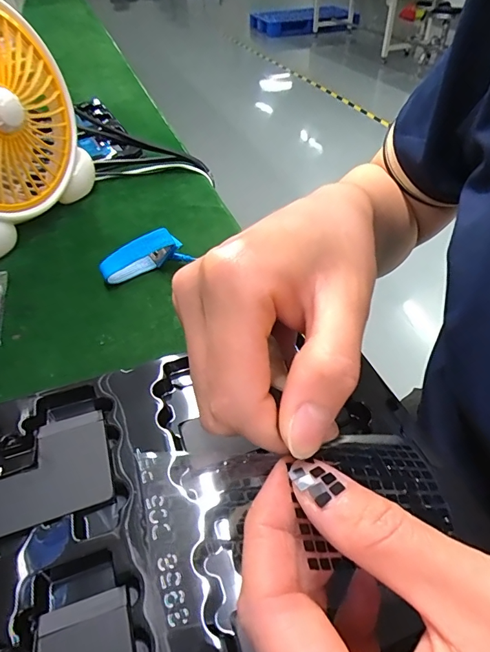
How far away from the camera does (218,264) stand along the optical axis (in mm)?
132

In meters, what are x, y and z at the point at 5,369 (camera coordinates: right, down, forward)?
(-0.187, 0.034, 0.327)

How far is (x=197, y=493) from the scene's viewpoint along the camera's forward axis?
0.218m

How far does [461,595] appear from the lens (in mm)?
98

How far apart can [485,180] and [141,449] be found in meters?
0.251

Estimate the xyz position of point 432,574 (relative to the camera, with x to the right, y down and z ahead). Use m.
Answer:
(0.046, 0.060, 0.102)

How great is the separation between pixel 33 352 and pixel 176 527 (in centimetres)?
21.5

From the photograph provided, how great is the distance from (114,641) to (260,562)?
4.27 inches

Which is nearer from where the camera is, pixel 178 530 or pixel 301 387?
pixel 301 387

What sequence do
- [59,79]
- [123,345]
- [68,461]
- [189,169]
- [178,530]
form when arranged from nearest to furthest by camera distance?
[178,530], [68,461], [123,345], [59,79], [189,169]

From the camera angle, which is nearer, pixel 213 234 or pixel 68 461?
pixel 68 461

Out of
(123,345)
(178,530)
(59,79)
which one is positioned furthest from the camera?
(59,79)

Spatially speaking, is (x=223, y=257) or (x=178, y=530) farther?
(x=178, y=530)

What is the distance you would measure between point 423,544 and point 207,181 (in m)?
0.527

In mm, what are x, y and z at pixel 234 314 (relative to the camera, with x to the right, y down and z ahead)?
(-3, -3, 128)

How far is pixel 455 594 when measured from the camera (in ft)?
0.323

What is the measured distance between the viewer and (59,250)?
446 millimetres

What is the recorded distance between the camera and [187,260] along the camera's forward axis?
1.366 feet

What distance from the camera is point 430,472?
0.169 metres

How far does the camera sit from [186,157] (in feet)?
1.827

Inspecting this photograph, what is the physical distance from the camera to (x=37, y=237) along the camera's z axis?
1.498ft

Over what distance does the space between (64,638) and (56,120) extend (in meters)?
0.475

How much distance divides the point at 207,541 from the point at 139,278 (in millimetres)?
271
